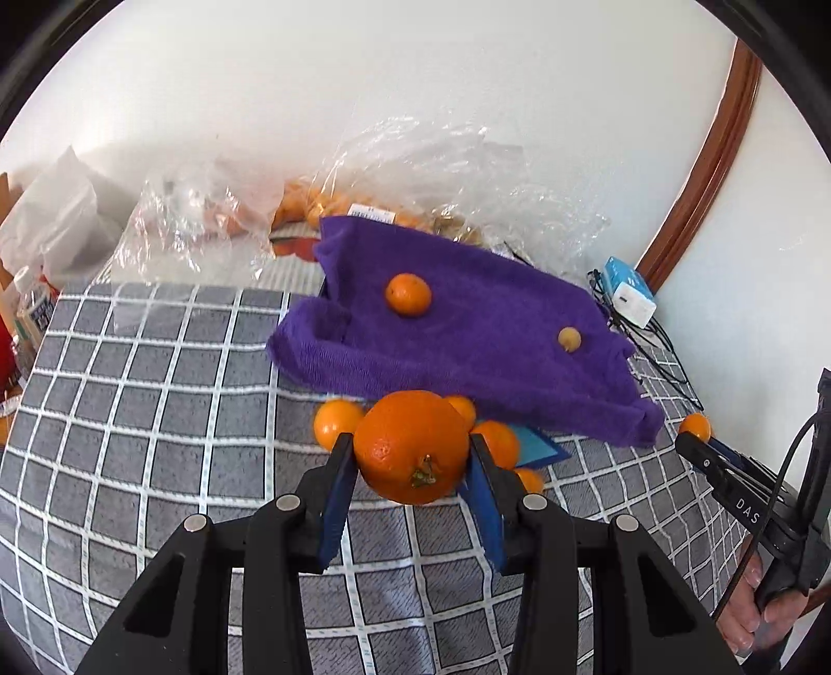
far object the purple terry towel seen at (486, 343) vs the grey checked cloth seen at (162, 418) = The purple terry towel
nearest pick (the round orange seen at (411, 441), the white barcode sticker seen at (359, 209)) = The round orange
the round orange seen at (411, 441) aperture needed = 3.8 cm
